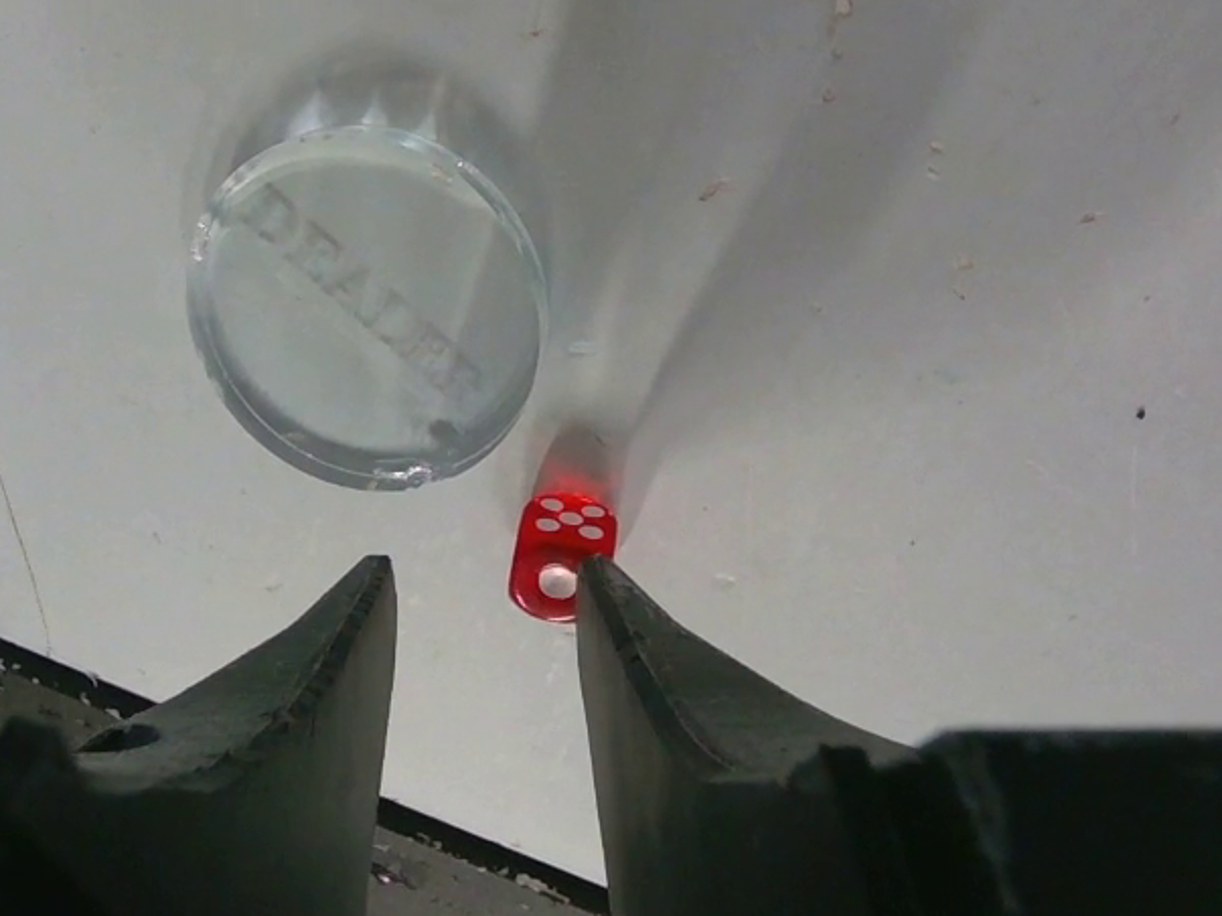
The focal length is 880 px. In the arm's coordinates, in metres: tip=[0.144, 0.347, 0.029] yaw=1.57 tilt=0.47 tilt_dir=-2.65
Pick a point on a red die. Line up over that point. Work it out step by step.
Red die: at (566, 531)
Where the gripper would land: (513, 512)
Gap right in the image ≈ 0.012 m
Gap up in the image ≈ 0.004 m
Image right, in the arm's axes = (cos(yaw), sin(yaw)) = (cos(1.57), sin(1.57)) = (0.001, 1.000)
Image up, in the arm's axes = (-sin(yaw), cos(yaw)) = (-1.000, 0.001)
Move = gap right × image right + gap up × image up = 0.012 × (0.001, 1.000) + 0.004 × (-1.000, 0.001) = (-0.004, 0.012) m
Goal = tip + move = (0.144, 0.347) + (-0.004, 0.012) = (0.140, 0.359) m
Distance to move = √((-0.004)² + 0.012²) = 0.013 m
Lined up to begin with (within 0.02 m)? 0.013 < 0.02, so yes
